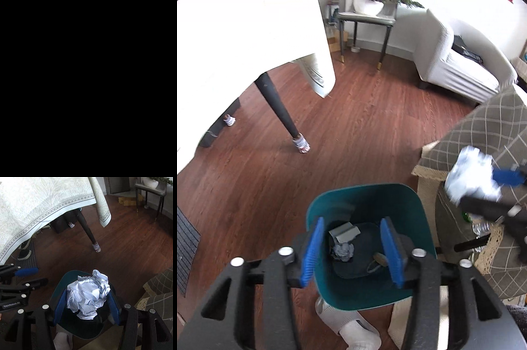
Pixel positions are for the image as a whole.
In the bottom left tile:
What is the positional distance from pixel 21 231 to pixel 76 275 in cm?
29.2

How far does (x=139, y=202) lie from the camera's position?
101.9 centimetres

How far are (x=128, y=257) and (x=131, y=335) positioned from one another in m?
0.682

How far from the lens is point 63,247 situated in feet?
2.869

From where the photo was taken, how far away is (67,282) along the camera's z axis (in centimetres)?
37.5

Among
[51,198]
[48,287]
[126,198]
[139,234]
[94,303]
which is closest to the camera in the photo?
[94,303]

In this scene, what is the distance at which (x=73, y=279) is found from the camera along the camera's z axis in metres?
0.384

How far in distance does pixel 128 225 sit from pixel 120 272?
589 millimetres

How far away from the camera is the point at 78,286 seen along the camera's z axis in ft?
0.351

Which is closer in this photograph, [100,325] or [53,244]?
[100,325]

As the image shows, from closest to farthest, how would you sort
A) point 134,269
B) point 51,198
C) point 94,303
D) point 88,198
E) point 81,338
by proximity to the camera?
point 94,303, point 81,338, point 51,198, point 88,198, point 134,269

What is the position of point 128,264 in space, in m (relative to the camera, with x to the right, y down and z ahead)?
(0.315, 0.002, 0.615)

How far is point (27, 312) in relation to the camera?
2.49 inches

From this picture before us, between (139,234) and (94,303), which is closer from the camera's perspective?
(94,303)

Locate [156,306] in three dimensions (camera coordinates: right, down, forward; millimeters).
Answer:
(143, 86, 123)

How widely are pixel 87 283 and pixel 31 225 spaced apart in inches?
12.49

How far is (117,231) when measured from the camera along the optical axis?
0.824 metres

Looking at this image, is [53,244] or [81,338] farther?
[53,244]

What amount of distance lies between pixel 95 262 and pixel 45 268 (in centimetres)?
47.4

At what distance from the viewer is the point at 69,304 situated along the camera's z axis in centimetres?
10.2

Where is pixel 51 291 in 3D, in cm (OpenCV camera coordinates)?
(-27.7, 22.3, 64.9)

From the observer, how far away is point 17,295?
0.298 feet

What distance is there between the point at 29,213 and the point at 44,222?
0.078 m
